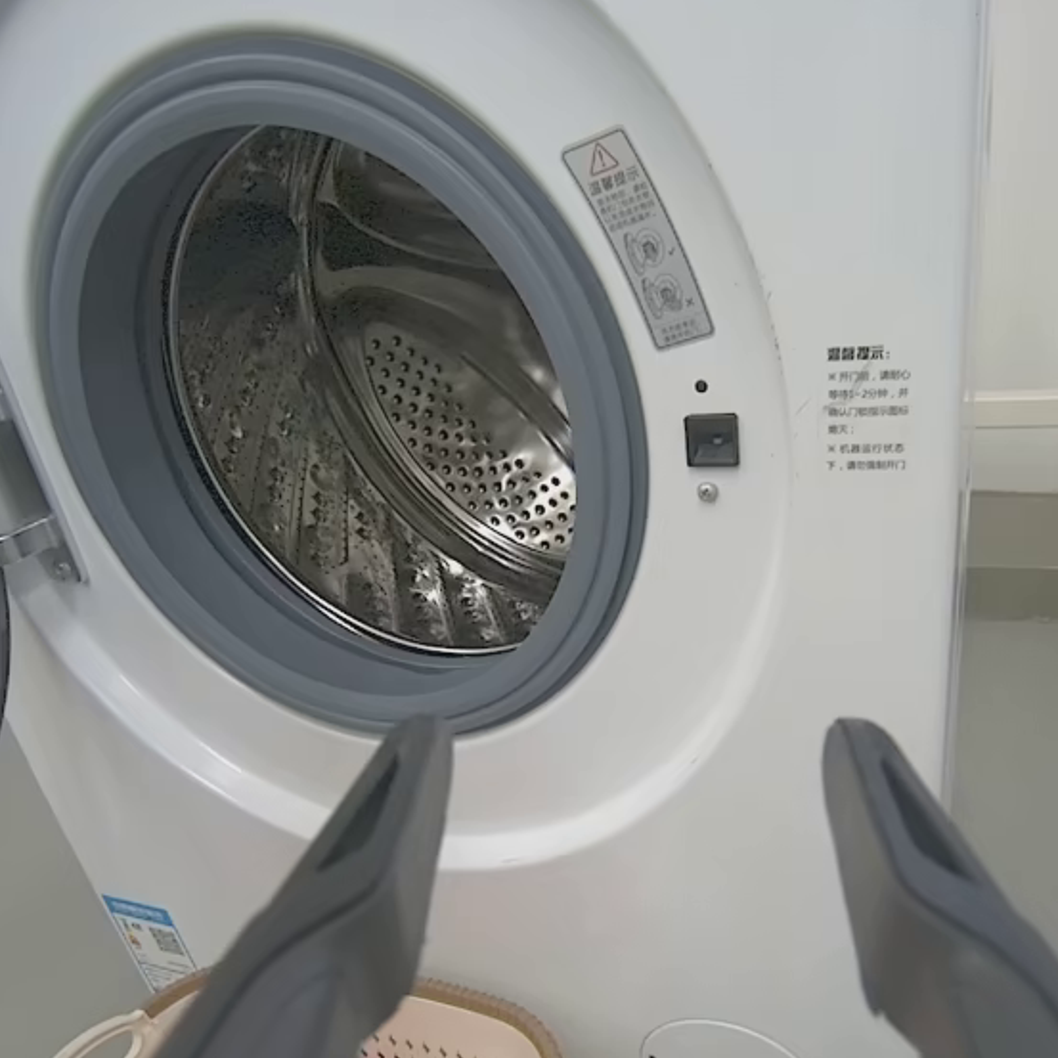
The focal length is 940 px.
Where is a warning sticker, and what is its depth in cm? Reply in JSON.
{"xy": [603, 161], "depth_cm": 34.6}
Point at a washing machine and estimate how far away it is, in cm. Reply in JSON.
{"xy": [314, 372], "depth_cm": 73.8}
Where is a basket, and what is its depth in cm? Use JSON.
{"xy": [467, 1051], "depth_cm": 55.1}
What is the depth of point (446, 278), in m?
0.705
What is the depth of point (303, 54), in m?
0.362
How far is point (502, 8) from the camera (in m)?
0.332
